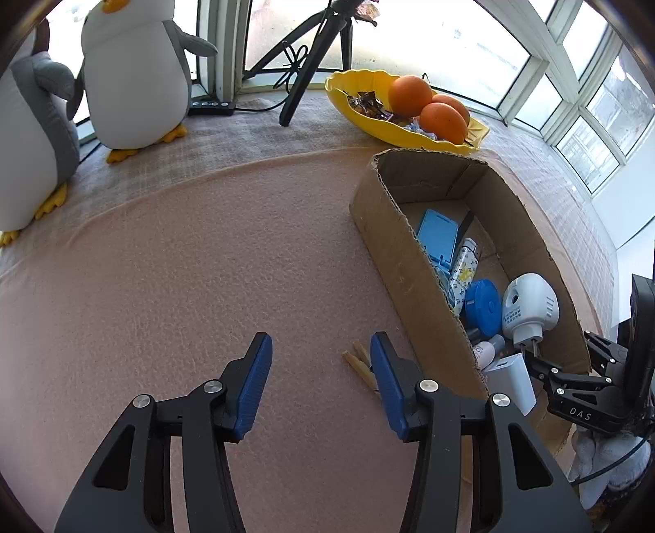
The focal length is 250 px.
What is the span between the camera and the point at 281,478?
0.373 ft

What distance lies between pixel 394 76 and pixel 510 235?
1.064 feet

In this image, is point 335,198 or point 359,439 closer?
point 359,439

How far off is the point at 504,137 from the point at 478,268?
59.9 cm

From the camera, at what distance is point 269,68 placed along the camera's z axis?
0.963ft

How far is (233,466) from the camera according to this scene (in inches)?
4.38

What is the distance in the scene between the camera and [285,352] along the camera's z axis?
0.499ft

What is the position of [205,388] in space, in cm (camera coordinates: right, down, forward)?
(-3.9, 3.8, 7.1)

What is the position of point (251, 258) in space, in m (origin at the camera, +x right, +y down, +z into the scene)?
(-0.051, -0.011, 0.177)

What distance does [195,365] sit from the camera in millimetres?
135

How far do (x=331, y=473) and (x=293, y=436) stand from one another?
0.118 feet

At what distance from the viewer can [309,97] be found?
0.32 m

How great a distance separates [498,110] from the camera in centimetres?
58.6

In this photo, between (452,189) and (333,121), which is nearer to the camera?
(452,189)

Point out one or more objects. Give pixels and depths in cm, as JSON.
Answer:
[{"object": "pink cloth-covered table", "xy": [184, 267], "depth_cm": 16.2}, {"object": "cardboard box", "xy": [392, 263], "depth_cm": 16.2}, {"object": "wooden clothespin", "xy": [362, 365], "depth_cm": 14.7}]

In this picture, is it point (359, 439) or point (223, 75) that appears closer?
point (359, 439)

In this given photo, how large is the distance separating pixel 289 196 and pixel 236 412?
0.18m

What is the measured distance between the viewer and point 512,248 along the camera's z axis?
0.21m
